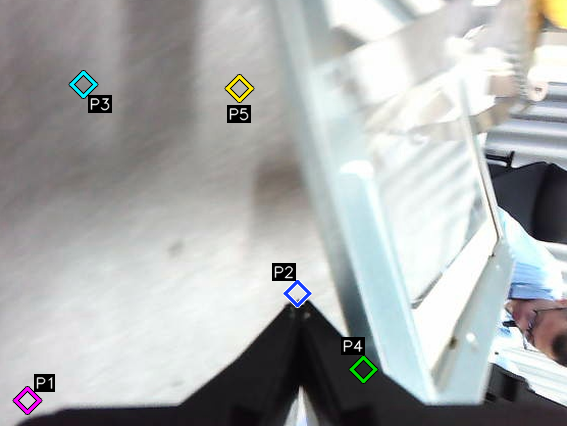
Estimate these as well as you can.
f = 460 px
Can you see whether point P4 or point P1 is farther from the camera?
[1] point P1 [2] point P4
1
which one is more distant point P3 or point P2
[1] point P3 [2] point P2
2
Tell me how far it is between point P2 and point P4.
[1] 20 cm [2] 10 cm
1
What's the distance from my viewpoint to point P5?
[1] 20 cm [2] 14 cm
1
